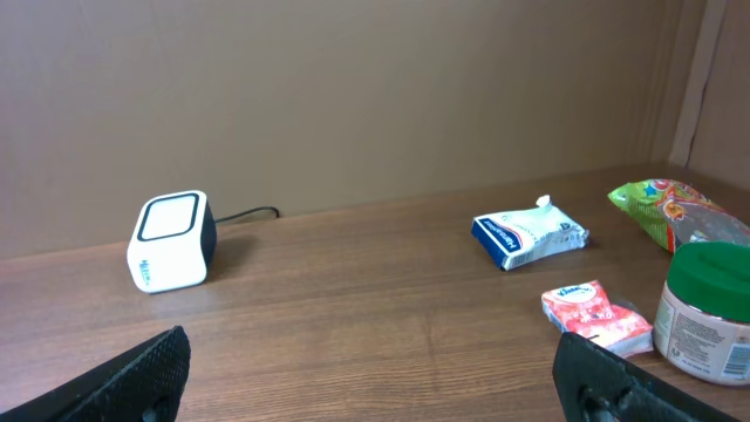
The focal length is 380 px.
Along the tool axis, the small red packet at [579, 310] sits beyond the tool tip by 187mm.
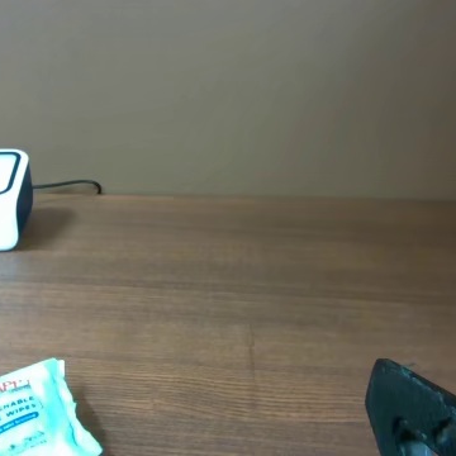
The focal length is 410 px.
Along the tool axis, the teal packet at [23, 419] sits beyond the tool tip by 105mm.
